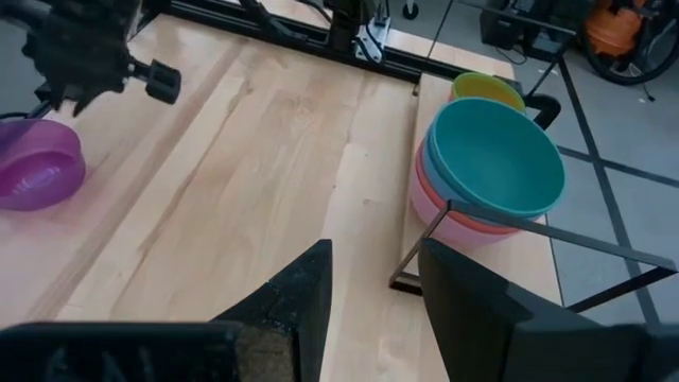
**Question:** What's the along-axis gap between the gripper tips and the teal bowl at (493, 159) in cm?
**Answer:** 30.9

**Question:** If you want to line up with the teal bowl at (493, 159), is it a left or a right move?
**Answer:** right

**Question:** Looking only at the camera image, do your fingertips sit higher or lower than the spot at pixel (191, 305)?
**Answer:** higher

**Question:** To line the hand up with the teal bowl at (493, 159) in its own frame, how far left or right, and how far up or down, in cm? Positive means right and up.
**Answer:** 17.5, -5.1

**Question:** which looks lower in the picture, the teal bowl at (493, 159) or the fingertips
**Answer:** the fingertips

